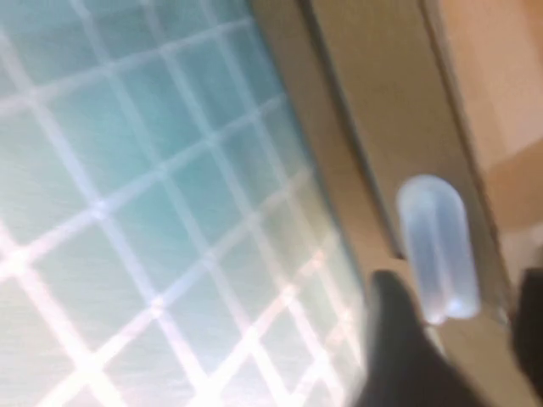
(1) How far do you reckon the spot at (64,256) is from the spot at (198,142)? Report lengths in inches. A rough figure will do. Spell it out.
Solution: Four inches.
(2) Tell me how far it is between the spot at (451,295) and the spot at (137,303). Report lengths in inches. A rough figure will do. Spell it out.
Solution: Five inches.
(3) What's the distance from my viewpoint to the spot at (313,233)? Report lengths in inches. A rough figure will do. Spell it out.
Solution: Thirteen inches.
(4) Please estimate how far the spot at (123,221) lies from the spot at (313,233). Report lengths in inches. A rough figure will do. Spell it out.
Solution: Six inches.
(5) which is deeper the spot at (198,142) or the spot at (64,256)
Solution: The spot at (198,142).
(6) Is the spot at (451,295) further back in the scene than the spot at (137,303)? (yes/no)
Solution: No.
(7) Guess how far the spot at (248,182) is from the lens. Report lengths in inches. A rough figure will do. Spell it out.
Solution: Eleven inches.
